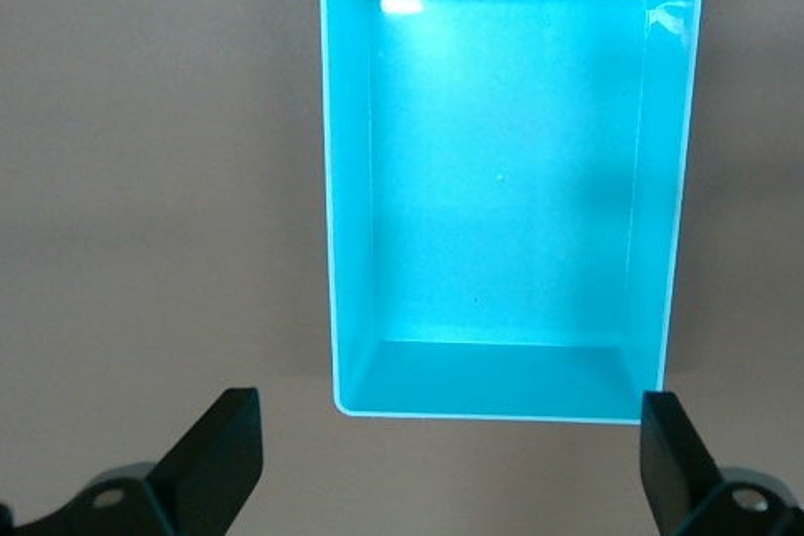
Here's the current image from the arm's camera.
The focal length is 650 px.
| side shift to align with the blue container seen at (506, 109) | 1 inch right |
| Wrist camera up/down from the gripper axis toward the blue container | up |
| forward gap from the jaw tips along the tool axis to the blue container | 15 inches |
